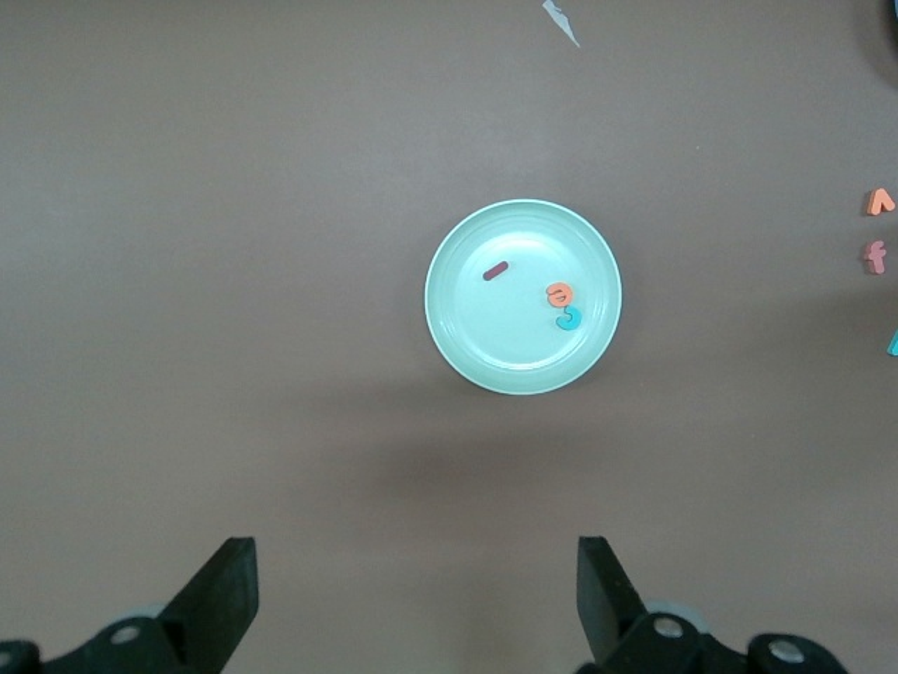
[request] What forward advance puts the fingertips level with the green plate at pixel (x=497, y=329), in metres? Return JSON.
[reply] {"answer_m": 0.412}
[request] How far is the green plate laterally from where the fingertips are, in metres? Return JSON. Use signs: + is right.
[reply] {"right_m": 0.056}
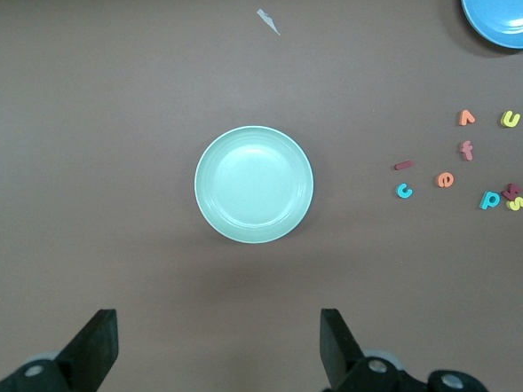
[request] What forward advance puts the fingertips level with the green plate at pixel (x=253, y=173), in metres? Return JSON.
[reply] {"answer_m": 0.431}
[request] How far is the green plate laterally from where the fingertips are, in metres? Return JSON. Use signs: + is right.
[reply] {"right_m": 0.030}
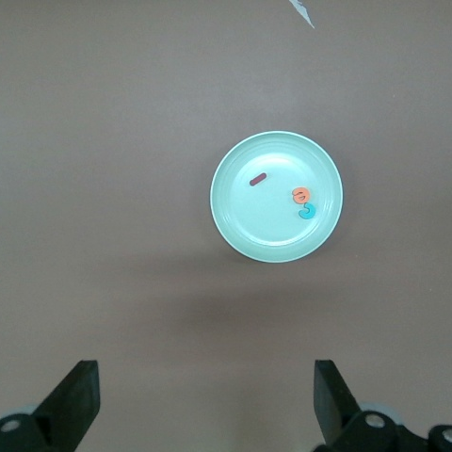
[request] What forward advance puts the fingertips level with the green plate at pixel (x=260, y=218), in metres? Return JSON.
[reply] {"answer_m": 0.411}
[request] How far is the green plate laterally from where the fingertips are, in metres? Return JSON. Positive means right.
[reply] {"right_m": 0.056}
